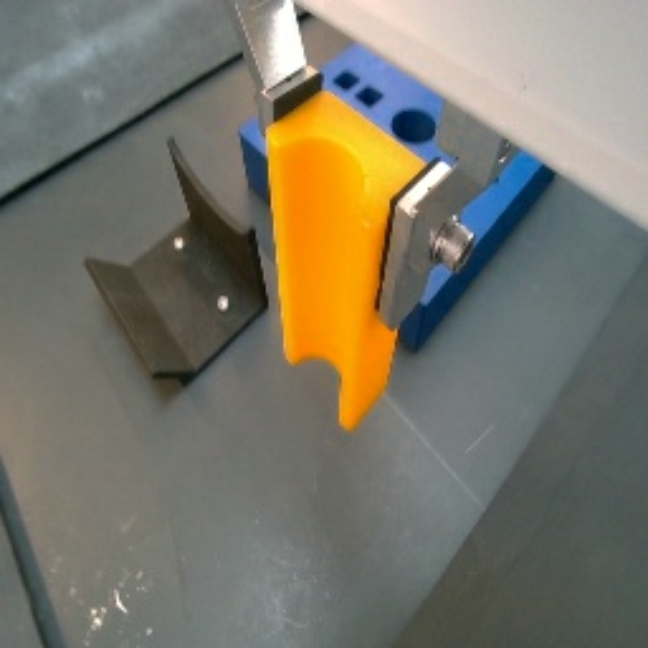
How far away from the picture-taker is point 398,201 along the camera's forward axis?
0.350 ft

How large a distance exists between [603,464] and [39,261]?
1.598ft

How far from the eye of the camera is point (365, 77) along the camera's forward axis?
1.350ft

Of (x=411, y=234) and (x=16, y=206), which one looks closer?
(x=411, y=234)

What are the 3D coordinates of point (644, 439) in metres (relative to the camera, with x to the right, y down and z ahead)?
(0.191, 0.049, 0.228)

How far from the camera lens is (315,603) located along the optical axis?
25.0cm

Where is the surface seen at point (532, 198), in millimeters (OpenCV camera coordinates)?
(206, -91, 374)

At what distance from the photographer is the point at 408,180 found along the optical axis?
0.356 ft

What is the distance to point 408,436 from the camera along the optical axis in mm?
294

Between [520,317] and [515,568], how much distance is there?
6.63 inches

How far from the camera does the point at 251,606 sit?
25.1 centimetres

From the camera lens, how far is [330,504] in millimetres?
276

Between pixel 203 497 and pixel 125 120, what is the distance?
37.0 cm

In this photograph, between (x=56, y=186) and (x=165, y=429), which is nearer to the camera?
(x=165, y=429)

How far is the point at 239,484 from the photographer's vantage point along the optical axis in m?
0.286

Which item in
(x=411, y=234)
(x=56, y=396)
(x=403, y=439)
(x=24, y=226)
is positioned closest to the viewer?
(x=411, y=234)

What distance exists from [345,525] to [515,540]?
0.344 feet

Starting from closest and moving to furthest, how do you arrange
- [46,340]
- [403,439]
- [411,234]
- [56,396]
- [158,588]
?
[411,234]
[158,588]
[403,439]
[56,396]
[46,340]

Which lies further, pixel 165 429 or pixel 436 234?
pixel 165 429

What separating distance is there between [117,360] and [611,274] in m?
0.436

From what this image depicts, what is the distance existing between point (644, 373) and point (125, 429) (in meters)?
0.373

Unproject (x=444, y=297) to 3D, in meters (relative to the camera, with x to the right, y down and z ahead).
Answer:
(0.100, -0.017, 0.309)

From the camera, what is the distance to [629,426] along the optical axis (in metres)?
0.240
